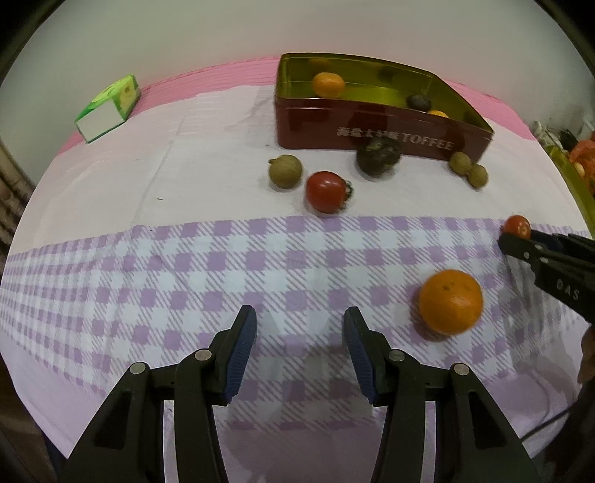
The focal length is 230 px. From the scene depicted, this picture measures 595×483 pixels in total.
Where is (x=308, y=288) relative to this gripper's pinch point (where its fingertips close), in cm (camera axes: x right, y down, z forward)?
(0.6, -1.2, 0.6)

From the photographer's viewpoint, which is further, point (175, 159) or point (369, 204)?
point (175, 159)

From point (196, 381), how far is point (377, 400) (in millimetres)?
61

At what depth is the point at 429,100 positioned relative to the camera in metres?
0.217

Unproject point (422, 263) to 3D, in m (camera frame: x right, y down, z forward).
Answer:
(0.086, 0.008, 0.143)

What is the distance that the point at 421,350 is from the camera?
11.6 centimetres

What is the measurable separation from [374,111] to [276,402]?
21.7 cm

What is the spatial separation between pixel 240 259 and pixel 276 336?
0.178 feet

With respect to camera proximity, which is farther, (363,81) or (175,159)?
(363,81)

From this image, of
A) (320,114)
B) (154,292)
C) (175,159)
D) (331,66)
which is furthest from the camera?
(331,66)

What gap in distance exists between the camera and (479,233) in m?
0.153

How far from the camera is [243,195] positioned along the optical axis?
169 mm

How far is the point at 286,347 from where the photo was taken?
0.396ft

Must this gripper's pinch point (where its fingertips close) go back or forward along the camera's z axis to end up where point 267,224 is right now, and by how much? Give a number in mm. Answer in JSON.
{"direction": "forward", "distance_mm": 26}

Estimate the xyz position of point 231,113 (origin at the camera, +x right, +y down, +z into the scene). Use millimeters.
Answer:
(-80, -166, 230)

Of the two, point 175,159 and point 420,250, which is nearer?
point 420,250

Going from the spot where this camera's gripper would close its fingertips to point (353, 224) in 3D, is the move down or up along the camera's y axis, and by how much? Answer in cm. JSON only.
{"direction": "up", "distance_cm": 5.3}

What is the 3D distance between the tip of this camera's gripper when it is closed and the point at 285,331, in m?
0.014

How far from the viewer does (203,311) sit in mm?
129

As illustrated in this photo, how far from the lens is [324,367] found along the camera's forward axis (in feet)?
0.377

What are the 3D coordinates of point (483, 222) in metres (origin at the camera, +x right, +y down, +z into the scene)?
(0.171, -0.027, 0.159)

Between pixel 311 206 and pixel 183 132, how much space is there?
18.8cm

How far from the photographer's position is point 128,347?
115 mm

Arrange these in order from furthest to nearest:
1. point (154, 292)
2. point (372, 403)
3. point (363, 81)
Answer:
point (363, 81) > point (154, 292) > point (372, 403)

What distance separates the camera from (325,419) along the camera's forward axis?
10.0cm

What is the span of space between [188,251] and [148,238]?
0.042m

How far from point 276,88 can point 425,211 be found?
0.537 feet
